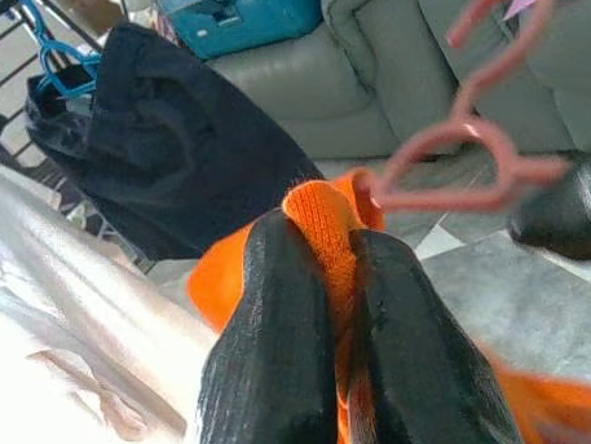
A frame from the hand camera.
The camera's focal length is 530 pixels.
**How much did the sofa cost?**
The photo can't show what the sofa cost.

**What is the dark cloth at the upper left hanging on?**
A blue hanger.

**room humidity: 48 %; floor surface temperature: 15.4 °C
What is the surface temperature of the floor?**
15.4 °C

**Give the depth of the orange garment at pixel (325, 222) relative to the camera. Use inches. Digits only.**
3.3

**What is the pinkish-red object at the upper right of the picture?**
It is a plastic clothes hanger.

